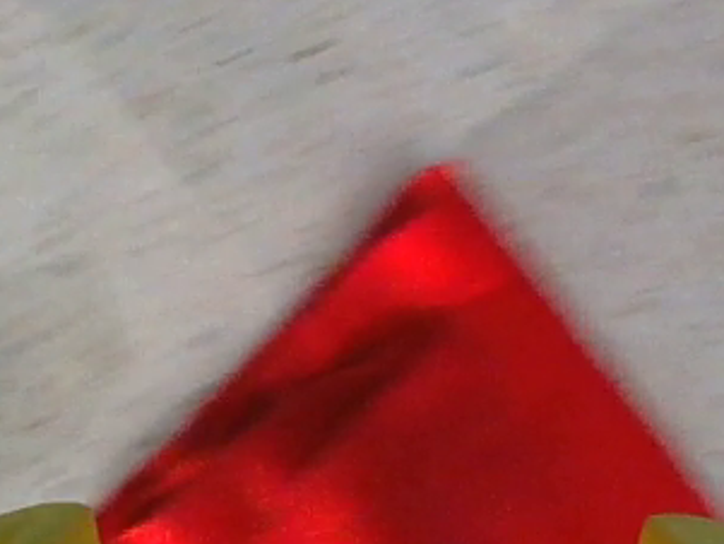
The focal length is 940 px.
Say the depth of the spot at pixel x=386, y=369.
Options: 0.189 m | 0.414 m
0.189 m
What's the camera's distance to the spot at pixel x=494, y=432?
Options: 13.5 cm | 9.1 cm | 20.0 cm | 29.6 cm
20.0 cm
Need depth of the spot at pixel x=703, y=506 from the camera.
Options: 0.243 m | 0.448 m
0.243 m
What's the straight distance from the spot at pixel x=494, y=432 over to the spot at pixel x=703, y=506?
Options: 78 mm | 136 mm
78 mm
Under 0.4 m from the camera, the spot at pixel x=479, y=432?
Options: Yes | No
Yes
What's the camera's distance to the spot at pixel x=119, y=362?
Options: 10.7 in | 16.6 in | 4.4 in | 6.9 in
6.9 in
